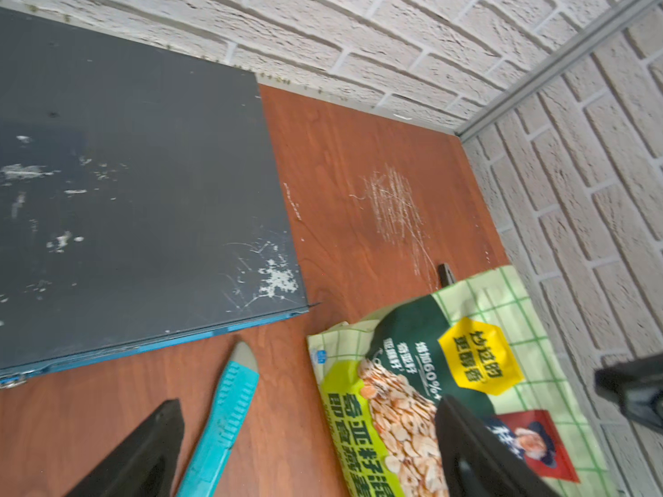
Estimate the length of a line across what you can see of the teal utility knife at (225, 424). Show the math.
True size ≈ 2.8 cm
Edges: (208, 418), (239, 430)
Size in pixels = √((239 − 208)² + (430 − 418)²) = 33 px
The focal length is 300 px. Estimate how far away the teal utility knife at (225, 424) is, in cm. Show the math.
Distance = focal length × true size / size in pixels = 300 × 2.8 / 33 = 25.5 cm
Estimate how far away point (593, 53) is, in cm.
54.7
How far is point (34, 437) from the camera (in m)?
0.211
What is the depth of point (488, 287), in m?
0.211
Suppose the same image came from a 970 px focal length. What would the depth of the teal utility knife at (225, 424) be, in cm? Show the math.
Distance = focal length × true size / size in pixels = 970 × 2.8 / 33 = 82.3 cm
